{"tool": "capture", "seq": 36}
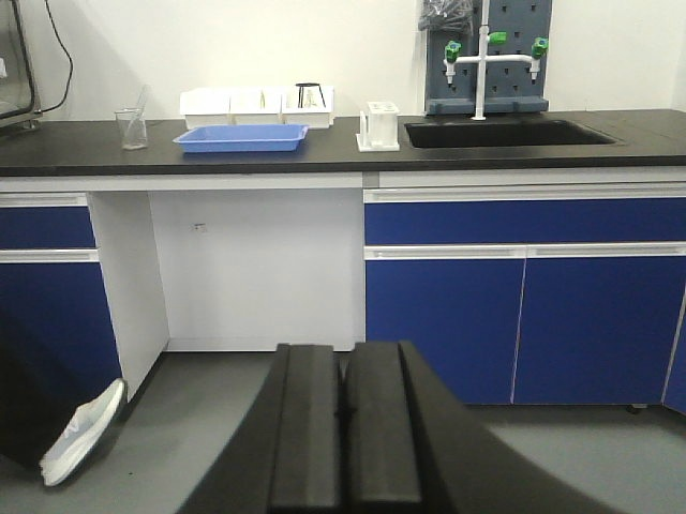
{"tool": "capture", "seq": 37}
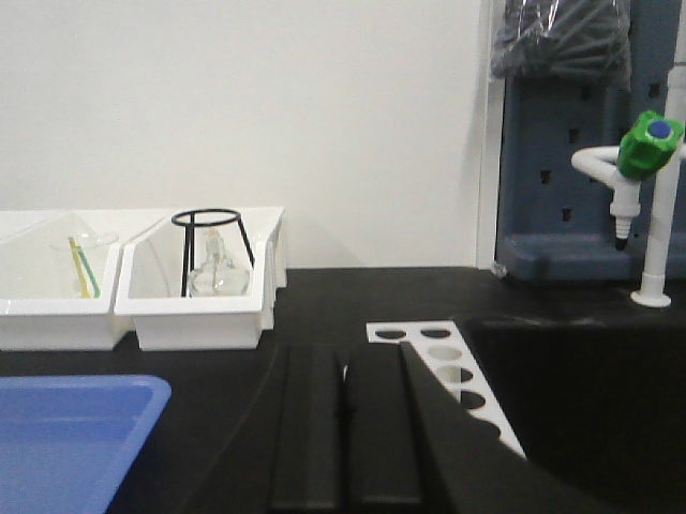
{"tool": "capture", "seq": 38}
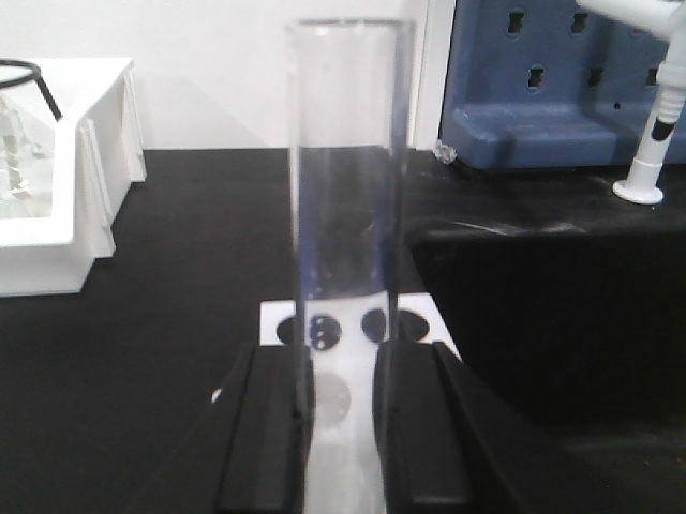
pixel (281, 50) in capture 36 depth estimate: 1.83 m
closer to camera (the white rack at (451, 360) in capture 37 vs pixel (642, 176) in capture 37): The white rack at (451, 360) in capture 37
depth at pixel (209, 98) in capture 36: 1.69 m
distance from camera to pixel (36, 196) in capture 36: 1.29 m
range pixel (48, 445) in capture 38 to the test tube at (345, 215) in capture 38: 0.25 m
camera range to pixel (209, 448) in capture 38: 0.08 m
